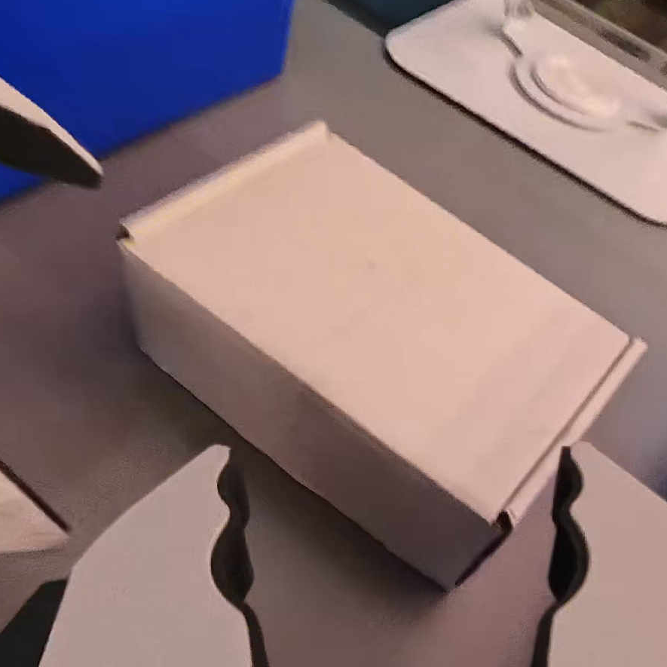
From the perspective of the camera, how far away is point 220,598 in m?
0.082

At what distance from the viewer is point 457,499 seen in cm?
16.5

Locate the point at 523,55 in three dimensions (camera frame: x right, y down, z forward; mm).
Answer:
(135, -183, 464)

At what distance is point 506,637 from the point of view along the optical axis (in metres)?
0.188

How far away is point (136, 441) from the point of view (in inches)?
8.80

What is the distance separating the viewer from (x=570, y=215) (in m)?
0.364

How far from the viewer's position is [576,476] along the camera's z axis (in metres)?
0.106

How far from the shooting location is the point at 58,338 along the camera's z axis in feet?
0.819

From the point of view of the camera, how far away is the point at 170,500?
10.8cm

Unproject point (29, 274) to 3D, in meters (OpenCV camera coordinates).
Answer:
(-0.118, -0.018, 0.269)

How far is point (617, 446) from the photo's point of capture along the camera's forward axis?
0.831ft
